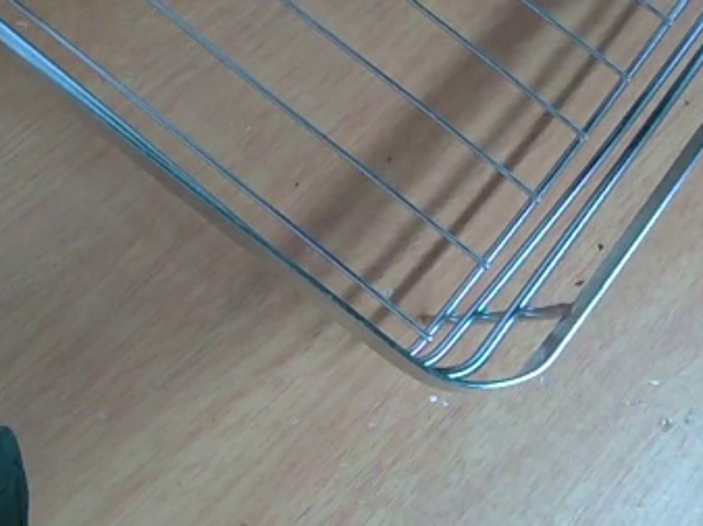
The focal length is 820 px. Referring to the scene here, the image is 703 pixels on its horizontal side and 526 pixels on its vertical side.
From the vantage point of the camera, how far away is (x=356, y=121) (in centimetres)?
29.3

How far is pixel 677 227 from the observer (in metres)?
0.296

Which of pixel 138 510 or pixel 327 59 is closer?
pixel 138 510

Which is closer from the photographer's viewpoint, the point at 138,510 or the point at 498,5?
the point at 138,510

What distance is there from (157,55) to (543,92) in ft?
0.471

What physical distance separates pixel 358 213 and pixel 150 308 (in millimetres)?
76

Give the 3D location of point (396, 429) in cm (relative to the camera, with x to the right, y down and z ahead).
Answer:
(1.5, 5.4, 27.2)

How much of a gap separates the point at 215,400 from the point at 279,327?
0.101ft

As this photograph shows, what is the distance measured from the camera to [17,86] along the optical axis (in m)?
0.283

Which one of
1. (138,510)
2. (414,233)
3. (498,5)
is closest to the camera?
(138,510)

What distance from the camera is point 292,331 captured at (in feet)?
0.902

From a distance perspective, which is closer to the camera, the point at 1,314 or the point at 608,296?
the point at 1,314

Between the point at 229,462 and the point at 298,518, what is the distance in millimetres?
28

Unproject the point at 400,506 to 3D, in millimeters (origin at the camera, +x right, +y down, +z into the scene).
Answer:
(16, 77, 267)

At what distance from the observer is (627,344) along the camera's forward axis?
28.5 centimetres

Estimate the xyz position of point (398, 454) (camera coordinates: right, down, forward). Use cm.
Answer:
(1.5, 6.2, 27.0)

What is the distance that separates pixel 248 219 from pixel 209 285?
1.03 inches

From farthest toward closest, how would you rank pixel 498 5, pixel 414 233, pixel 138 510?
1. pixel 498 5
2. pixel 414 233
3. pixel 138 510

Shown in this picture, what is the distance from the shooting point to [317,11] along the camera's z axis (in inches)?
11.82

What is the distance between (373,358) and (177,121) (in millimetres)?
107

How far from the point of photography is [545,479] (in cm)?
27.3

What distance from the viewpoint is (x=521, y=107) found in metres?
0.300

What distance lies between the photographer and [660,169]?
0.300 metres
